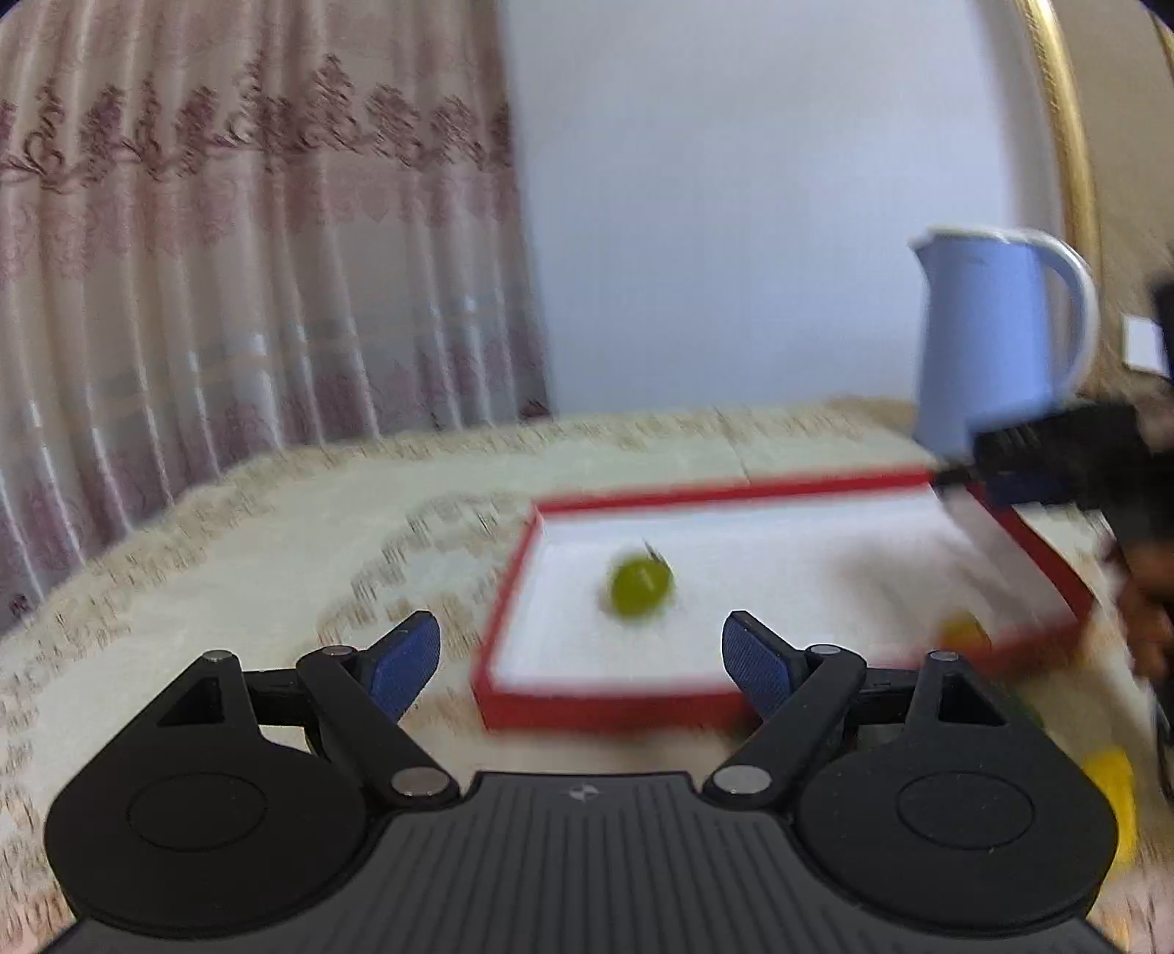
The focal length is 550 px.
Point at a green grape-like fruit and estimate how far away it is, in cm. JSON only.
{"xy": [640, 585], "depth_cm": 28.8}
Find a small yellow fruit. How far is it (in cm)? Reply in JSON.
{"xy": [962, 630], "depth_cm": 21.3}
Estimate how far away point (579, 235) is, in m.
1.253
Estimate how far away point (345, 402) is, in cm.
100.6
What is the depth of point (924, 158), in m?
0.788
